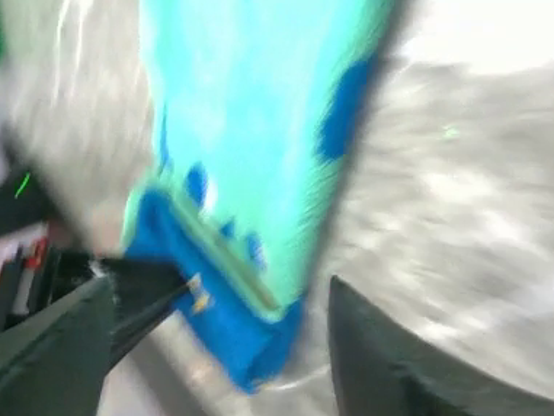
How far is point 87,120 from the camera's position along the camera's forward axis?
412 mm

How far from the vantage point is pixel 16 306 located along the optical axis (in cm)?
28.2

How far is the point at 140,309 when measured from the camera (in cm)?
31.6

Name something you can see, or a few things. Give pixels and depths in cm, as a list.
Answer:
- towel (249, 50): 23.0 cm

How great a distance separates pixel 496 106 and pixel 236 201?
0.143 meters

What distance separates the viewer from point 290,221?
0.248m

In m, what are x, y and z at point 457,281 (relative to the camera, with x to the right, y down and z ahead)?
(0.061, 0.025, 0.199)

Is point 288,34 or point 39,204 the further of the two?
point 39,204

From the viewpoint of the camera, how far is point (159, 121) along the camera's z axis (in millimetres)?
314

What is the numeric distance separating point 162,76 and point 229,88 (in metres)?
0.060

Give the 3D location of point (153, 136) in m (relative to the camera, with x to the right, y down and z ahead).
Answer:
(-0.073, -0.042, 0.334)

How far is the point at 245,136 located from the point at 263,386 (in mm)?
166

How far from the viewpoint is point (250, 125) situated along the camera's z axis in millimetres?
247

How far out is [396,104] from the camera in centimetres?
19.2

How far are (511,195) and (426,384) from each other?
0.348 ft

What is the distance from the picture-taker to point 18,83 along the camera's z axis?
516 millimetres

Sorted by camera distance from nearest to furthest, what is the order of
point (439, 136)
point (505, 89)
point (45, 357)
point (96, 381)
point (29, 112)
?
point (45, 357) < point (96, 381) < point (505, 89) < point (439, 136) < point (29, 112)

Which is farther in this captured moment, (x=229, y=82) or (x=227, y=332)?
(x=227, y=332)
